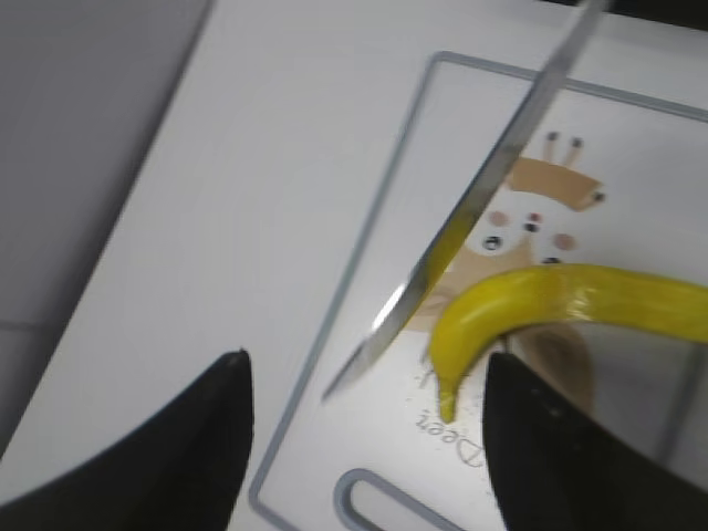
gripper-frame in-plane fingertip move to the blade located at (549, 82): right: 0.127 m / up: 0.049 m
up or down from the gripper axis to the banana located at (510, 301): down
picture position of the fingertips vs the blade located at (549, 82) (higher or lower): lower
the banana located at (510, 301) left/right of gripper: right
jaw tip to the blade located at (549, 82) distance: 0.319 m
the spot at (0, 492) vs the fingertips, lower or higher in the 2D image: lower
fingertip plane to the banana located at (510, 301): 0.192 m
